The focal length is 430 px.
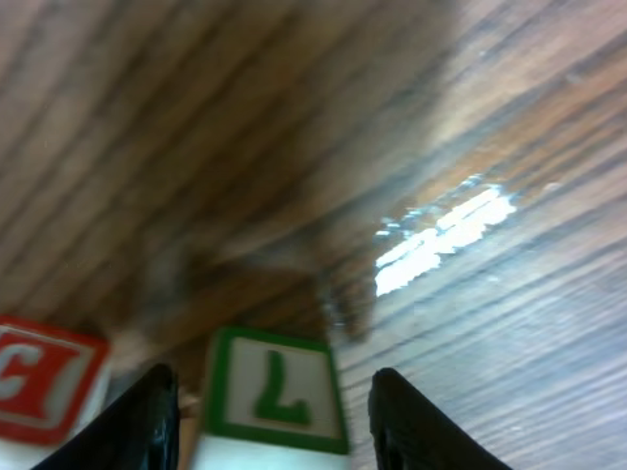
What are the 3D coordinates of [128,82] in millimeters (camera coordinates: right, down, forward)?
(-34, -28, 75)

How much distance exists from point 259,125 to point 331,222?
0.025 meters

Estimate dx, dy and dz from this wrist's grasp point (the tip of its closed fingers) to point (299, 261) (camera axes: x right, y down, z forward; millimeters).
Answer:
(4, -28, 0)

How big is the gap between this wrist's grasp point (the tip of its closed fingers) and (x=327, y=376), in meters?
0.010

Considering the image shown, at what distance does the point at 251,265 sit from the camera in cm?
9.4

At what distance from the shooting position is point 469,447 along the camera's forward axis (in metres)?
0.063

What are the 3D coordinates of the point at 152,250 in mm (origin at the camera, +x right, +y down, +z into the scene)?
(-36, 3, 91)

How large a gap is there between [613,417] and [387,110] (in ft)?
0.367

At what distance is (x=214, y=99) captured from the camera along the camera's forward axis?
7.7 cm

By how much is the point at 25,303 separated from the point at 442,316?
0.328 feet

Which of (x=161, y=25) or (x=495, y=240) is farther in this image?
(x=495, y=240)

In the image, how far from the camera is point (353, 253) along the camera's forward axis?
0.094 meters

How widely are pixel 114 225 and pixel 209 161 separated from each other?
2.6 cm

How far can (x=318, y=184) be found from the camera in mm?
86

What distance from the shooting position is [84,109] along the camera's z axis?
0.076 m

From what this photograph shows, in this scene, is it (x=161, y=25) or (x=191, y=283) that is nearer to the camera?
(x=161, y=25)

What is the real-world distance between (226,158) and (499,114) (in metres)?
0.052

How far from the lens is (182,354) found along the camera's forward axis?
0.106 m

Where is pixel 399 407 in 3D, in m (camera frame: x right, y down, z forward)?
(0.015, 0.031, 0.077)

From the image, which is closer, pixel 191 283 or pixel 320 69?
pixel 320 69

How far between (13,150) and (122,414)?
0.055 m

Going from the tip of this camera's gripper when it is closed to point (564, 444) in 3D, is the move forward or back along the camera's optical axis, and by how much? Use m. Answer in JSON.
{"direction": "forward", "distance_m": 0.035}

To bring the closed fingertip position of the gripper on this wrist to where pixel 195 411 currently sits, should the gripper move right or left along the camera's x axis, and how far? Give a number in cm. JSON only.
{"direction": "left", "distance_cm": 2.6}

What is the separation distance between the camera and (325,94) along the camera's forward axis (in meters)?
0.078

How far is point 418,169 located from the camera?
3.38 inches
